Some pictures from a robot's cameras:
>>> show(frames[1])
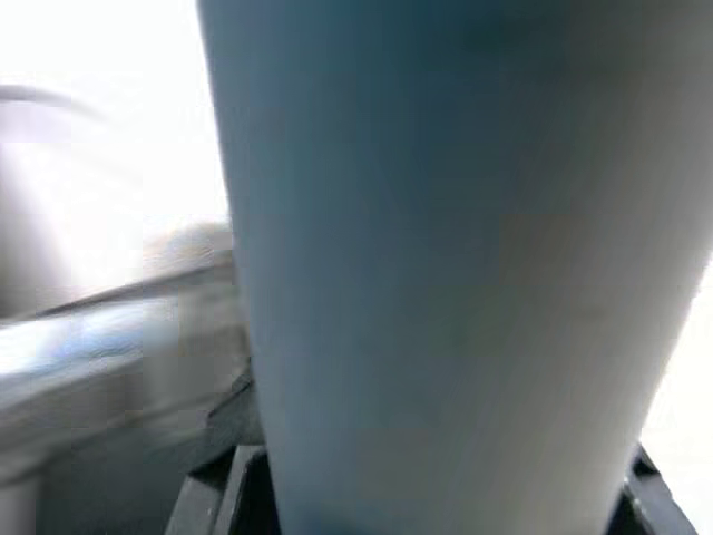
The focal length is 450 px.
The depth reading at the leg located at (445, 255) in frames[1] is 5 cm.
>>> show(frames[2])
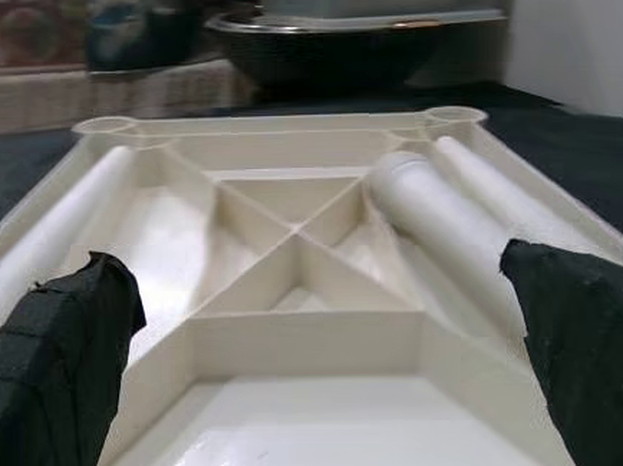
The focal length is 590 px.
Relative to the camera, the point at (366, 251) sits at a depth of 32 cm.
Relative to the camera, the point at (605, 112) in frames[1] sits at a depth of 4 cm.
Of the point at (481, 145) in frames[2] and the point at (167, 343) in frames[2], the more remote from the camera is the point at (481, 145) in frames[2].
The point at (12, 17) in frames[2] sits 89 cm from the camera.
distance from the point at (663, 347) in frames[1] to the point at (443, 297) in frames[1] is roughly 3 cm
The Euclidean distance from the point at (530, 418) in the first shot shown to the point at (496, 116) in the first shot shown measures 3 cm.
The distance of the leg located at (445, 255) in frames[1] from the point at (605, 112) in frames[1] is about 2 cm.
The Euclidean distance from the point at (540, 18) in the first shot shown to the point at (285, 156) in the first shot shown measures 3 cm.
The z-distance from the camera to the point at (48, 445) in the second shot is 7 cm.
